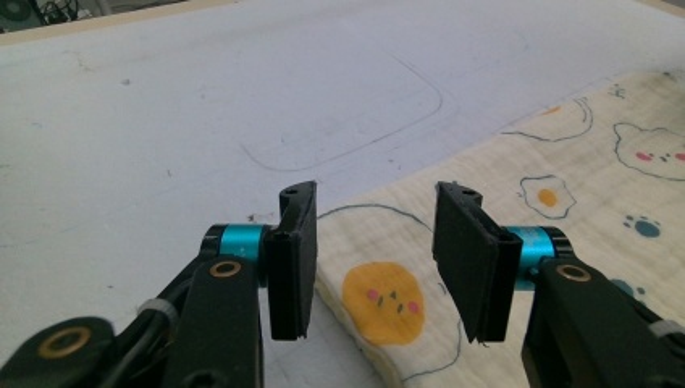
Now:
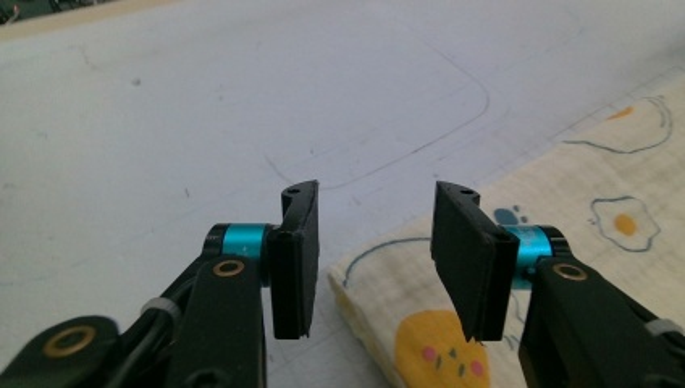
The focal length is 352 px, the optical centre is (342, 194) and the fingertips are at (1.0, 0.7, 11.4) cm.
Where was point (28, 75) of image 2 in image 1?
[25, 74]
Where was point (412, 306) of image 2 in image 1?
[361, 258]
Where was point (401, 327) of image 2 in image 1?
[350, 273]
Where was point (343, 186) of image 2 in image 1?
[309, 168]
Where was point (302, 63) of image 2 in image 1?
[278, 68]
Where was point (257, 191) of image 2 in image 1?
[232, 172]
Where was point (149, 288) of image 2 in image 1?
[131, 250]
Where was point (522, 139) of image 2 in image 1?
[468, 133]
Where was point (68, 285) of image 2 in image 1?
[58, 247]
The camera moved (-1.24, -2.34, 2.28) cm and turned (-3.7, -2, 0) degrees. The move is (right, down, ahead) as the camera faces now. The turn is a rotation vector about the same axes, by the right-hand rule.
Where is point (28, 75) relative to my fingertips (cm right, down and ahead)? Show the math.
Same point in image 1: (25, 74)
Lens distortion: small
With the camera's turn undone = (25, 74) rotated by (3.7, 2, 0) degrees = (39, 52)
Disparity in y = 52 - 75 = -23 px
Pixels from centre = 52 - 194 = -142 px
Depth = (focal length · move down - pixels from centre · move ahead) / disparity = (352 · (-2.34) - (-142) · 2.28) / (-23) = (-823.68 - (-323.76)) / (-23) = -499.92 / (-23) = 21.7 cm
Right of the camera ≈ -19.6 cm
Down from the camera ≈ -7.4 cm
Offset = (right, down, depth) - fingertips = (-19.6, -7.4, 21.7) - (1.0, 0.7, 11.4) = (-20.6, -8.1, 10.3) cm
Between the fingers? no
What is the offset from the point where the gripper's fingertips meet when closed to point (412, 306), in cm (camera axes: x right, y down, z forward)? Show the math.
Same point in image 1: (361, 258)
Lens distortion: small
With the camera's turn undone = (361, 258) rotated by (3.7, 2, 0) degrees = (373, 235)
Disparity in y = 235 - 306 = -71 px
Pixels from centre = 235 - 194 = 41 px
Depth = (focal length · move down - pixels from centre · move ahead) / disparity = (352 · (-2.34) - 41 · 2.28) / (-71) = (-823.68 - 93.48) / (-71) = -917.16 / (-71) = 12.9 cm
Right of the camera = (x - centre x) · depth / focal length = (412 - 342) · 12.9 / 352 = 2.6 cm
Down from the camera = (y - centre y) · depth / focal length = (306 - 194) · 12.9 / 352 = 4.1 cm
Offset = (right, down, depth) - fingertips = (2.6, 4.1, 12.9) - (1.0, 0.7, 11.4) = (1.6, 3.4, 1.5) cm
Between the fingers? no
